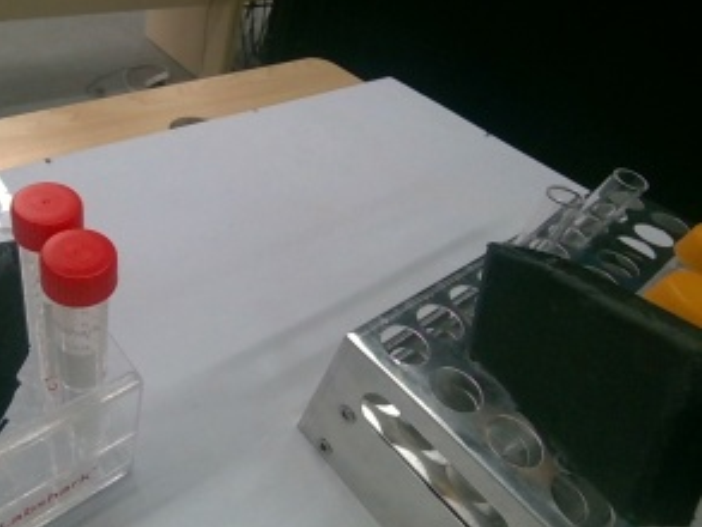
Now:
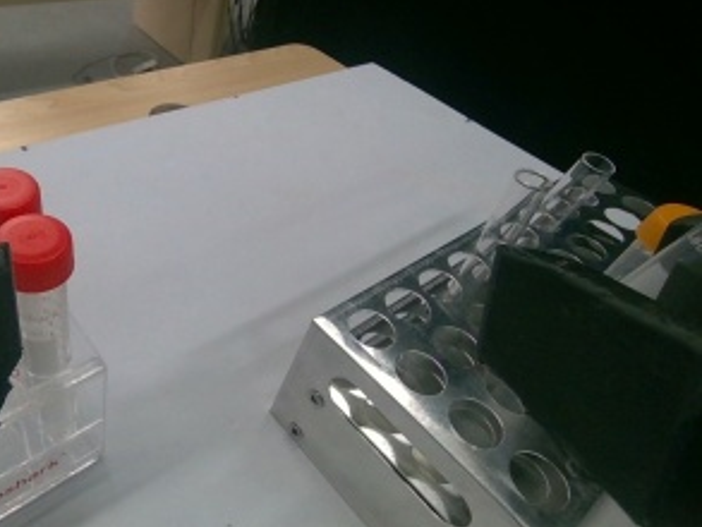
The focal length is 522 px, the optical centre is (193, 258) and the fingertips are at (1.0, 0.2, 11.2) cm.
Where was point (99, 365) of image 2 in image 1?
[135, 379]
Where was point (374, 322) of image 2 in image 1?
[405, 336]
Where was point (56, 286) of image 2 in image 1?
[99, 301]
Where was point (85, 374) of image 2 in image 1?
[120, 389]
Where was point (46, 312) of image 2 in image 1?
[85, 326]
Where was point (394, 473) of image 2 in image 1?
[429, 491]
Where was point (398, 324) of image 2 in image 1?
[431, 340]
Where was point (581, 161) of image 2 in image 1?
[612, 178]
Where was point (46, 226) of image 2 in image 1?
[90, 241]
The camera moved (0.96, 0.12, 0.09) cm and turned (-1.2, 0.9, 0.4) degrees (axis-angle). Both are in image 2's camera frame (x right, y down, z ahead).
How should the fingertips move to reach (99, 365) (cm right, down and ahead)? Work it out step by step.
In image 1: (135, 379)
Lens distortion: small
Without the rotation = (135, 379) rotated by (1.2, -0.9, -0.4) degrees = (128, 368)
Shift in x = 128 - 99 = 29 px
Pixels from centre = 128 - 193 = -65 px
Depth = (focal length × move right - pixels from centre × move ahead) / shift = (522 × 0.96 - (-65) × 0.09) / 29 = (501.12 - (-5.85)) / 29 = 506.97 / 29 = 17.5 cm
Right of the camera = (x - centre x) × depth / focal length = (99 - 193) × 17.5 / 522 = -3.2 cm
Down from the camera = (y - centre y) × depth / focal length = (365 - 258) × 17.5 / 522 = 3.6 cm
From the fingertips = (right, down, depth) - fingertips = (-3.2, 3.6, 17.5) - (1.0, 0.2, 11.2) = (-4.2, 3.4, 6.3) cm
Between the fingers? no
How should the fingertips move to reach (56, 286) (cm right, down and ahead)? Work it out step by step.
In image 1: (99, 301)
Lens distortion: small
Without the rotation = (99, 301) rotated by (1.2, -0.9, -0.4) degrees = (91, 291)
Shift in x = 91 - 56 = 35 px
Pixels from centre = 91 - 193 = -102 px
Depth = (focal length × move right - pixels from centre × move ahead) / shift = (522 × 0.96 - (-102) × 0.09) / 35 = (501.12 - (-9.18)) / 35 = 510.3 / 35 = 14.6 cm
Right of the camera = (x - centre x) × depth / focal length = (56 - 193) × 14.6 / 522 = -3.8 cm
Down from the camera = (y - centre y) × depth / focal length = (286 - 258) × 14.6 / 522 = 0.8 cm
From the fingertips = (right, down, depth) - fingertips = (-3.8, 0.8, 14.6) - (1.0, 0.2, 11.2) = (-4.8, 0.6, 3.4) cm
Between the fingers? no
